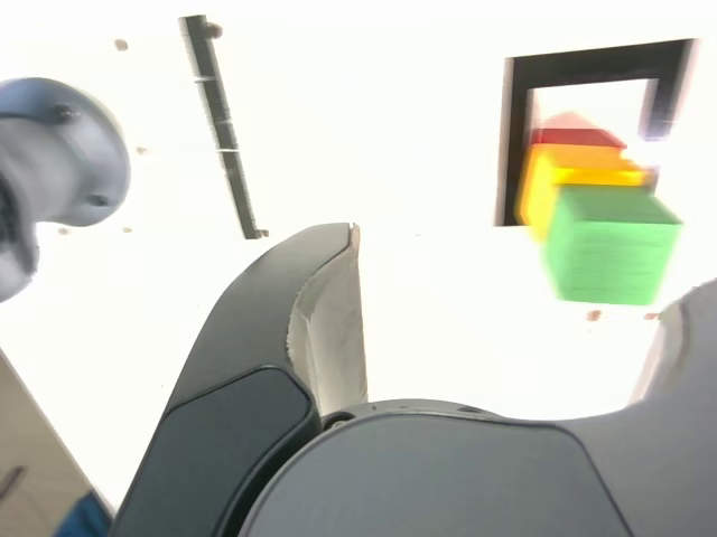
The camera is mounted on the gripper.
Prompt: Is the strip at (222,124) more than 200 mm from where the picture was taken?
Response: yes

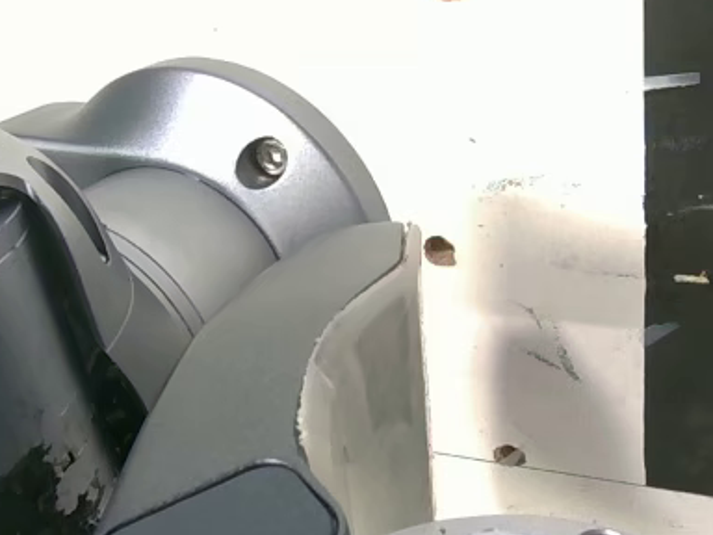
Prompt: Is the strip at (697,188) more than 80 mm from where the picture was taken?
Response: yes

